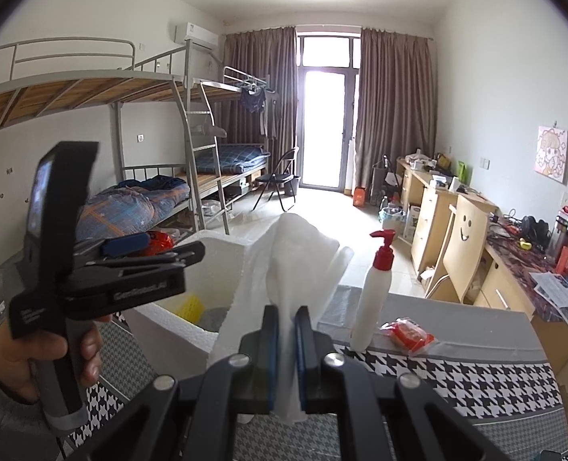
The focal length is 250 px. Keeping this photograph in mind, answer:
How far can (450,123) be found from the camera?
230.3 cm

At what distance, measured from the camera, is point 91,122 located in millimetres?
1614

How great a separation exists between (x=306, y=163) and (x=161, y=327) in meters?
3.827

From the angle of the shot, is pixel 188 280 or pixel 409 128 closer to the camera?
pixel 188 280

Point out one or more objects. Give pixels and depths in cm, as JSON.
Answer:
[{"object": "white pump bottle", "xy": [373, 297], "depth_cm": 30.3}, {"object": "red packet", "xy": [407, 333], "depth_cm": 34.2}, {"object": "houndstooth table cloth", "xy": [445, 377], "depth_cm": 27.1}, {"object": "foam box", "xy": [221, 249], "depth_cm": 33.2}, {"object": "white cloth", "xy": [285, 265], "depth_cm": 12.2}]

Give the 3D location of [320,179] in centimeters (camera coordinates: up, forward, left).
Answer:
(81.1, 383.7, -58.0)

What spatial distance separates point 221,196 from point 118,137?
1330 mm

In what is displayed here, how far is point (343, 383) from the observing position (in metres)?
0.062

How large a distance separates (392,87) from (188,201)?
10.131 ft

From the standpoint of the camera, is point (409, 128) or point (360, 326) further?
point (409, 128)

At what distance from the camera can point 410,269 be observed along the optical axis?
1.891 m

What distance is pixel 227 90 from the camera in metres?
2.281

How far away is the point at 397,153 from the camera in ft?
10.473

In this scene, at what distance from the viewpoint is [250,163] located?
123.85 inches

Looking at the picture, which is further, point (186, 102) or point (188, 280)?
point (186, 102)

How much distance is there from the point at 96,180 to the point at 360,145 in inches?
130.82

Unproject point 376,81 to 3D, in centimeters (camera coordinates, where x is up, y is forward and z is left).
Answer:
(215.4, 287.9, -129.8)

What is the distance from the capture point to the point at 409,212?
2.249 m
